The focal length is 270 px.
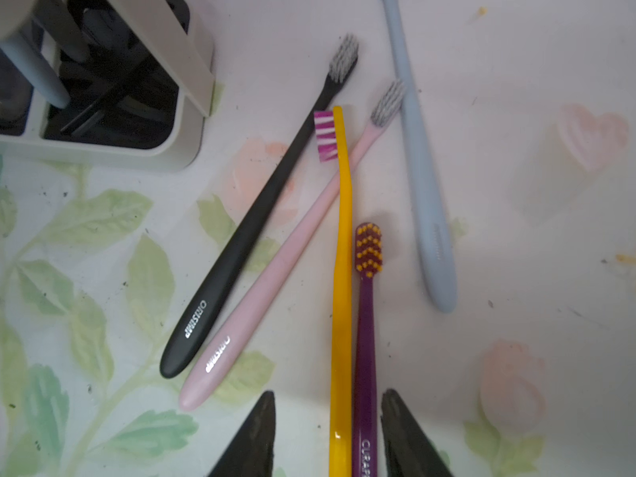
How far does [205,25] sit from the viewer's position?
159 millimetres

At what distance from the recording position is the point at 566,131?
0.142 meters

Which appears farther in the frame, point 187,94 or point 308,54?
point 308,54

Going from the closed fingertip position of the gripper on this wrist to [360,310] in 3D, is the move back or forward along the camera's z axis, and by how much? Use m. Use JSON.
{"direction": "forward", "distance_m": 0.038}

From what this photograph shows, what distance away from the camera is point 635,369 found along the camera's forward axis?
12.6 centimetres

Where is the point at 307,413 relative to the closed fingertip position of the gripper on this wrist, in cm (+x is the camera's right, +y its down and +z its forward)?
(-1.0, 2.8, 4.0)

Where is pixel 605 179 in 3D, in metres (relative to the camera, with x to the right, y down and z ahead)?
(0.154, -0.029, 0.137)

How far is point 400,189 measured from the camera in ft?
0.468

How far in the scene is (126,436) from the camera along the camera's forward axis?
0.451 ft

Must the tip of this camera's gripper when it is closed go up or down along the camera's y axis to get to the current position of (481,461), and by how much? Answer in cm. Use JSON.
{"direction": "down", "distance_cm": 4.9}

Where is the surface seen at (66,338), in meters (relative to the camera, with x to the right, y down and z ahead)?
(-0.133, 0.049, 0.145)

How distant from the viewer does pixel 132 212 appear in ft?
0.491

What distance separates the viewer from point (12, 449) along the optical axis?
14.0 cm

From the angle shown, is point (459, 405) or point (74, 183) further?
point (74, 183)

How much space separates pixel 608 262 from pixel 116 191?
10.41 inches

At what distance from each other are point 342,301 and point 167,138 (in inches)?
4.48

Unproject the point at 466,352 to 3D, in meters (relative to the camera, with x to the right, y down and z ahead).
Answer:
(0.076, 0.055, 0.132)

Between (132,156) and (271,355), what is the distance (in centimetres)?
11.5

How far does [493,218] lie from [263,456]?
0.469 ft

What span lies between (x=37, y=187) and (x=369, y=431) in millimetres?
212

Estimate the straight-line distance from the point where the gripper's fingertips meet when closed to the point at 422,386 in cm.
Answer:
6.4

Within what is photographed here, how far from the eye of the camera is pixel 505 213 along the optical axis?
13.8 cm

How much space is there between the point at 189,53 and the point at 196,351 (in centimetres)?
13.2

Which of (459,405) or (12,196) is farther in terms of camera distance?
(12,196)

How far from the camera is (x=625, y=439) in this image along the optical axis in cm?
12.3
